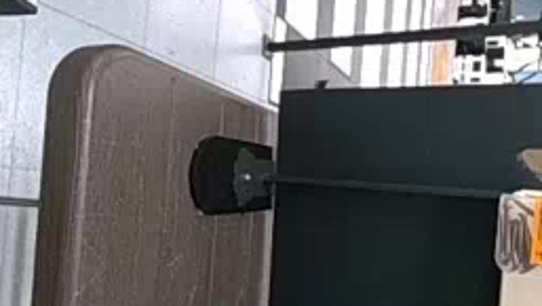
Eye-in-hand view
(1) Compare the spot at pixel column 47, row 197 with the spot at pixel column 138, row 32: which one is closer to the camera? Tell me briefly.
Solution: The spot at pixel column 47, row 197 sits closer.
(2) farther from camera: the spot at pixel column 237, row 1 or the spot at pixel column 125, row 292? Tell me briefly.
Solution: I think the spot at pixel column 237, row 1.
(3) Could you tell me how far apart the spot at pixel column 47, row 197 and the spot at pixel column 72, row 34 really are? Tell me briefly.
Solution: Approximately 95.1 centimeters.
